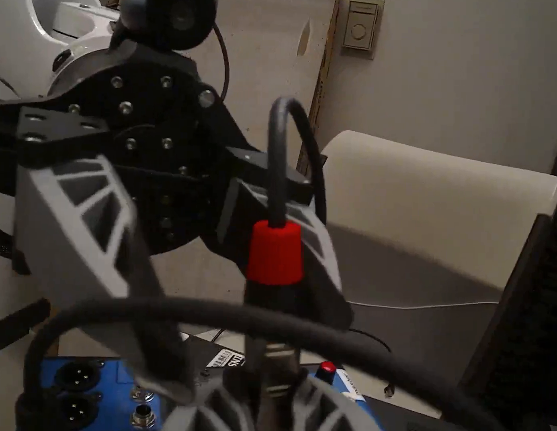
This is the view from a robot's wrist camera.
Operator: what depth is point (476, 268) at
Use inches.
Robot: 25.8
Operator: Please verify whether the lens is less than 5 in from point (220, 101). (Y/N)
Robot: N.
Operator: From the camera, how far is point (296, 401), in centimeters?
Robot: 9.3
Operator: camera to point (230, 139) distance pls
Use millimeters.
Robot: 160
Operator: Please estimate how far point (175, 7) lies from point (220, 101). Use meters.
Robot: 0.036
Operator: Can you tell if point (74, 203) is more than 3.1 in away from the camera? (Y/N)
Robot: Y.
